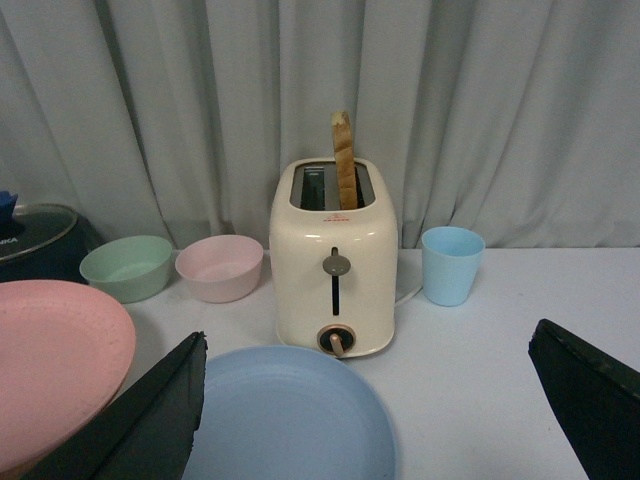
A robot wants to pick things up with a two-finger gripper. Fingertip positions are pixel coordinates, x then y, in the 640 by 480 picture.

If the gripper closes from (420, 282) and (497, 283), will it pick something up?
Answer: No

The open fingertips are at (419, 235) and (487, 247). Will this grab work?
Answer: No

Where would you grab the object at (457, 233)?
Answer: [[413, 252], [486, 266]]

